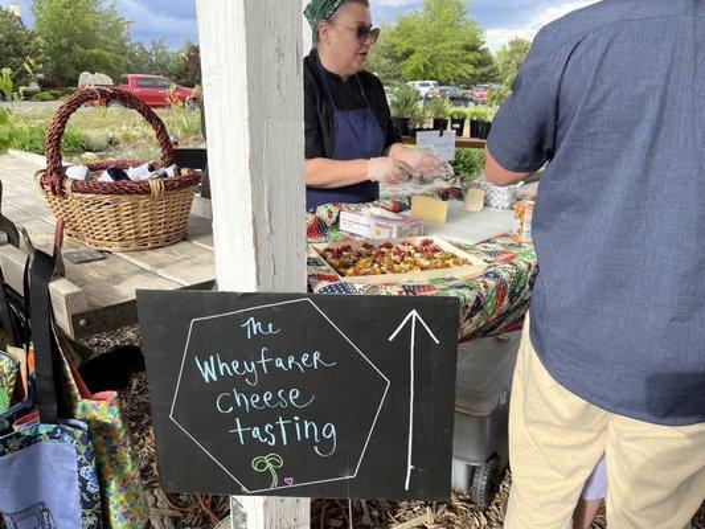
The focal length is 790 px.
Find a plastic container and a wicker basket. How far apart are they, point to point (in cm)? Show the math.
Plastic container: pixel (483, 414), depth ≈ 203.7 cm
Wicker basket: pixel (117, 199), depth ≈ 227.3 cm
Difference in the image plane ≈ 116.1 cm
Depth difference = 227.3 - 203.7 = 23.6 cm
Straight-line distance = √(difference in the image plane² + depth difference²) = √(116.1² + 23.6²) = 118.5 cm
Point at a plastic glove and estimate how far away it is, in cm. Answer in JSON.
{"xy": [389, 169], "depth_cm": 223.8}
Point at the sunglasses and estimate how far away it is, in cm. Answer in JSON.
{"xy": [361, 32], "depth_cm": 236.9}
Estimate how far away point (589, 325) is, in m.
1.494
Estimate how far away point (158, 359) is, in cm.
151.3
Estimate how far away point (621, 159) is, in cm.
141.9
